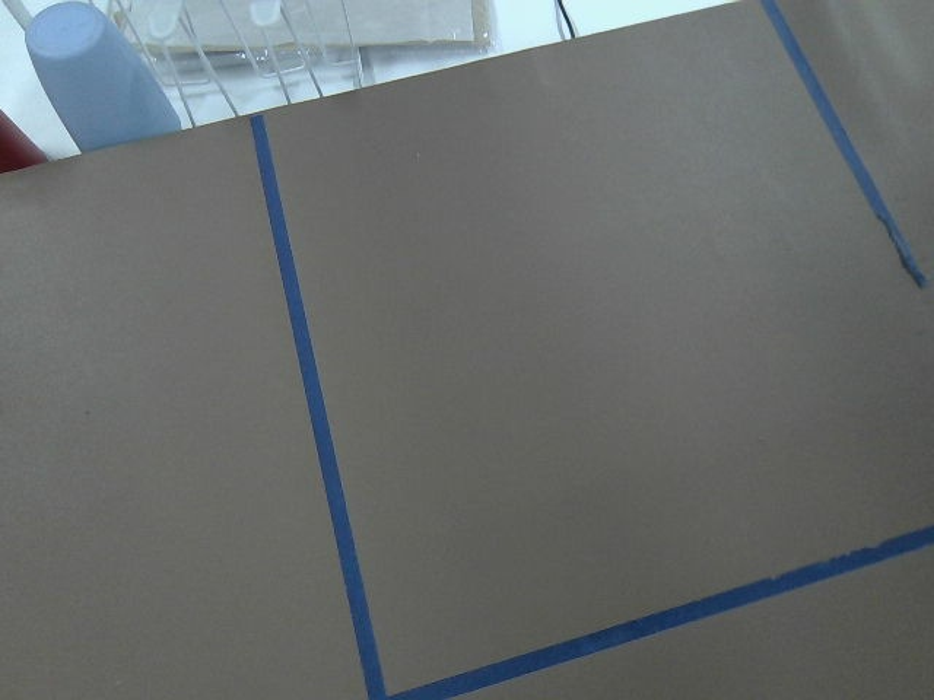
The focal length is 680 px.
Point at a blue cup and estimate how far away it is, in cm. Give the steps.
Location: (108, 101)
Edges: (53, 104), (136, 54)
Apparent size = √((136 − 53)² + (104 − 54)²) = 97 px
Actual size ≈ 6.6 cm
Distance from the camera = focal length × actual size / apparent size = 680 × 6.6 / 97 = 46.3 cm
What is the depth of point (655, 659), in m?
0.379
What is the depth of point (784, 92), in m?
0.500
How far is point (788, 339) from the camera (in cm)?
43.9
